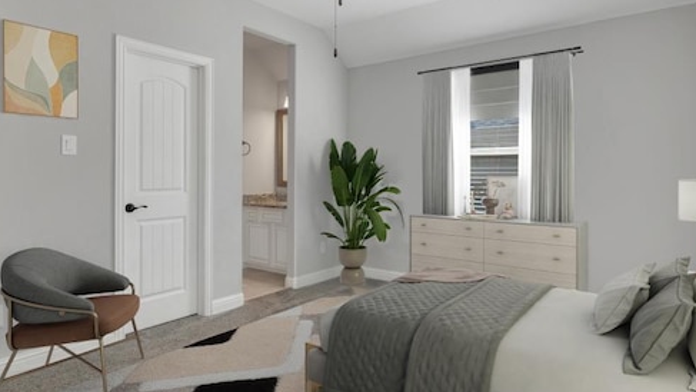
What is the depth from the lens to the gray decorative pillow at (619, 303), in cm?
185.5
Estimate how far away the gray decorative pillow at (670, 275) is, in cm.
202.0
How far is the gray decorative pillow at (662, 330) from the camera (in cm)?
157.3
